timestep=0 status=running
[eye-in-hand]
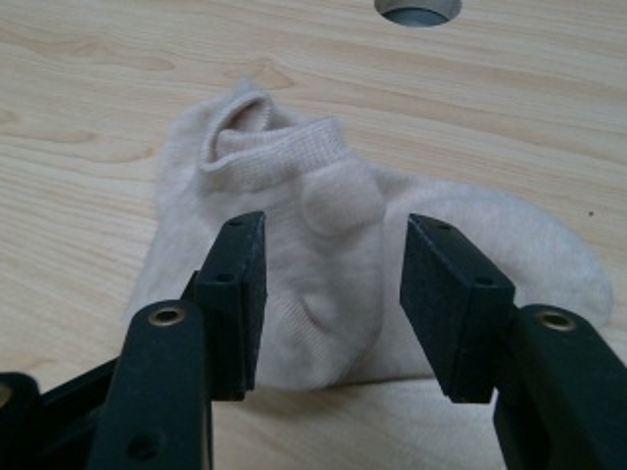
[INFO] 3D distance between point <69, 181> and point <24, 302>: 5.8 centimeters
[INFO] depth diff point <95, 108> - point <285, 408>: 7.8 centimeters
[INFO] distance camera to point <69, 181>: 18.5 centimeters
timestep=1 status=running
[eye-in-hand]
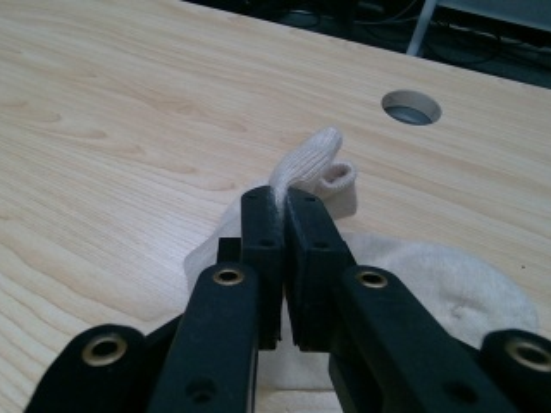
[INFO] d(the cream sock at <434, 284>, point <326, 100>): 18.6 centimeters
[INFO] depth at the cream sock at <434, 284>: 20.8 centimeters
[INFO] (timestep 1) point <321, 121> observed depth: 31.1 centimeters
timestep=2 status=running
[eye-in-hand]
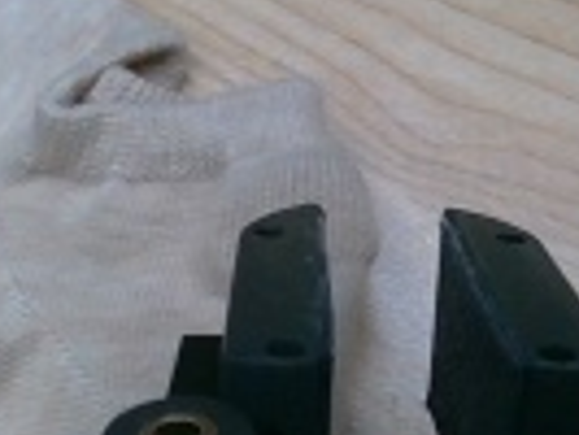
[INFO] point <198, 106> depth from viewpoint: 13.7 centimeters
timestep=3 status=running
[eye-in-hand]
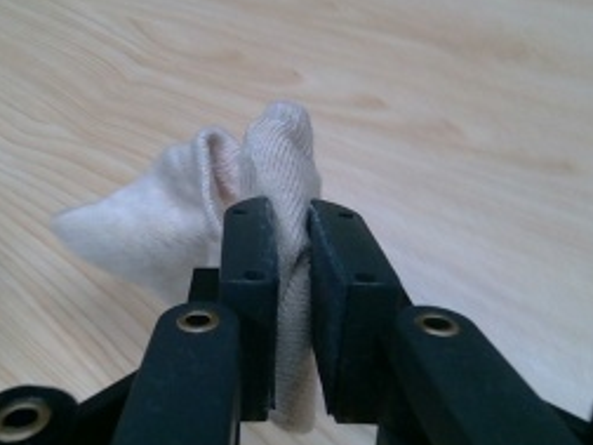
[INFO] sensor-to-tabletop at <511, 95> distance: 24.4 centimeters
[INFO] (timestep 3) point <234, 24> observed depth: 31.0 centimeters
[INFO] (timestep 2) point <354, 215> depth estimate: 12.6 centimeters
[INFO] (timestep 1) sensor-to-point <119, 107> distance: 31.1 centimeters
